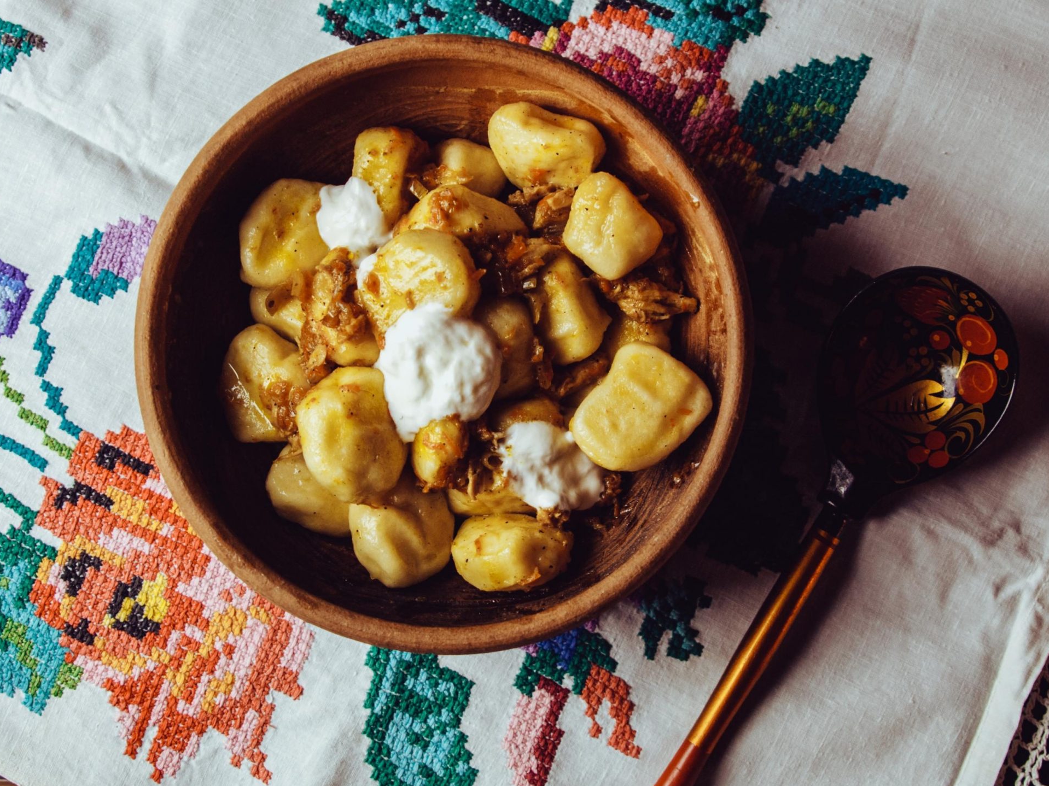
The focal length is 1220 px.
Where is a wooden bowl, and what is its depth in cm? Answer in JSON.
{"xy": [220, 308], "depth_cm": 40.1}
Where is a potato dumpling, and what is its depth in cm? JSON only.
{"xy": [641, 409], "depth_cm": 36.3}
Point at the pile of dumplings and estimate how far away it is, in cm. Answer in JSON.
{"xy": [485, 279], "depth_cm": 37.3}
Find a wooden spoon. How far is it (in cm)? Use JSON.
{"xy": [876, 444], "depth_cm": 40.9}
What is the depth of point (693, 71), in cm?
43.3
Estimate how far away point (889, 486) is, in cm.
41.1
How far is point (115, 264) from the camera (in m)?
0.444
